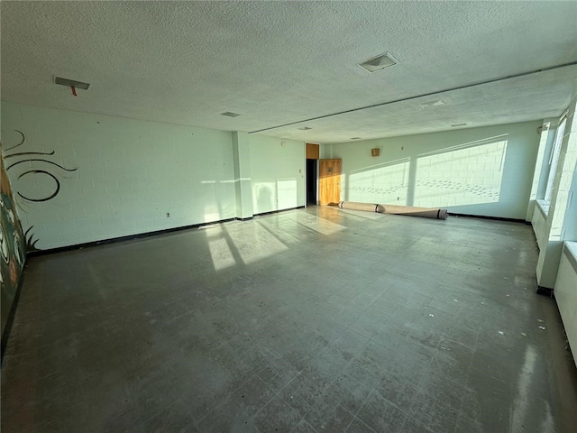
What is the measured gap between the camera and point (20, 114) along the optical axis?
12.2 feet

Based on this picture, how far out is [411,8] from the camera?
161 cm

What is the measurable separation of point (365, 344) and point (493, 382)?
2.69ft

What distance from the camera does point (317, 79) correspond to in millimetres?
2855

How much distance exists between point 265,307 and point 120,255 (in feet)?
10.4

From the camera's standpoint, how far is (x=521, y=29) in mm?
1845

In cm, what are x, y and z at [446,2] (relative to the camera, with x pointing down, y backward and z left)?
(-142, -157, -105)

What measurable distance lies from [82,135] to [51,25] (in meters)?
3.29

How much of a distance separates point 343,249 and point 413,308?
186 cm

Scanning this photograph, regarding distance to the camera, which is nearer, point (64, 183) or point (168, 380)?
point (168, 380)

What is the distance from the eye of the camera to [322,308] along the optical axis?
2447mm

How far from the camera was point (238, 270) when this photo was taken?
3.45 metres

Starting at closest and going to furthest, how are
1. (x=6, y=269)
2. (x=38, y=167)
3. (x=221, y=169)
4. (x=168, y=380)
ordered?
(x=168, y=380) < (x=6, y=269) < (x=38, y=167) < (x=221, y=169)

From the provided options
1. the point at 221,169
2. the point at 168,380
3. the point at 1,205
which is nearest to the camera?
the point at 168,380

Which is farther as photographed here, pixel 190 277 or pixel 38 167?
pixel 38 167

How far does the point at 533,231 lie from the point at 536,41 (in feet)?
15.9

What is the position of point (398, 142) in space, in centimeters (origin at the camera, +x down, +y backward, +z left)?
(-240, -773, -361)

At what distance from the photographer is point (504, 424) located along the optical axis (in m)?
1.31

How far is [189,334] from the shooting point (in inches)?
83.0

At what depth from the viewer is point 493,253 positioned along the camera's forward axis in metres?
3.94

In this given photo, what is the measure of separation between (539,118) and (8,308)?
9.41m

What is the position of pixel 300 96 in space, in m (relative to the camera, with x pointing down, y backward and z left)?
(-1.76, -3.49, -0.18)

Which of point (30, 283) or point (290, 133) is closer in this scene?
point (30, 283)
